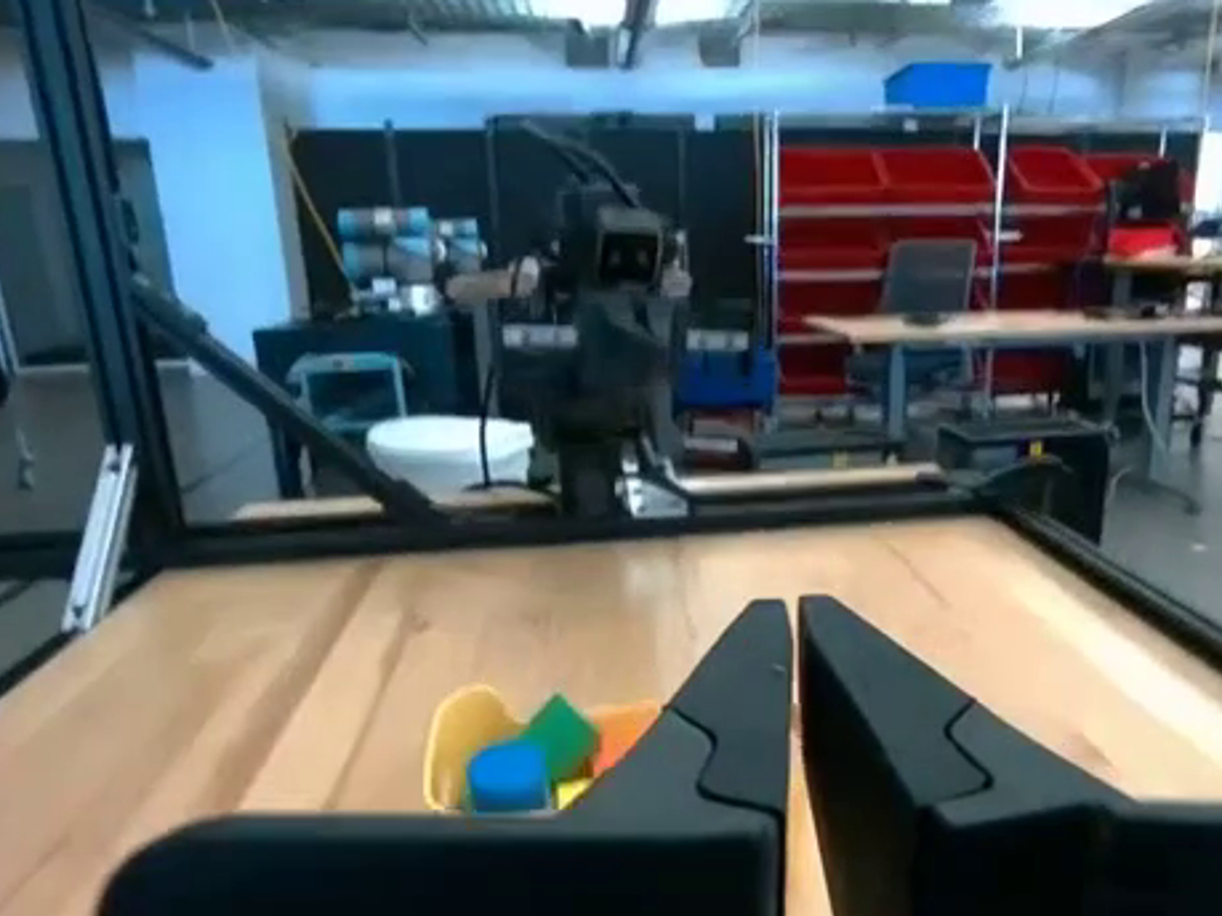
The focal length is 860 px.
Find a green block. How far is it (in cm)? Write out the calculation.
Pixel: (560, 730)
Opposite edges: (535, 716), (584, 765)
Apparent span = √((584 − 535)² + (765 − 716)²) = 69 px
Physical span ≈ 3.0 cm
Distance = focal length × physical span ÷ apparent span = 860 × 3.0 ÷ 69 = 37.4 cm
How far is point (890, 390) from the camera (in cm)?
333.8
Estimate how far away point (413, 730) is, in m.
0.464
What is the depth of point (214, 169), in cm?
416.4
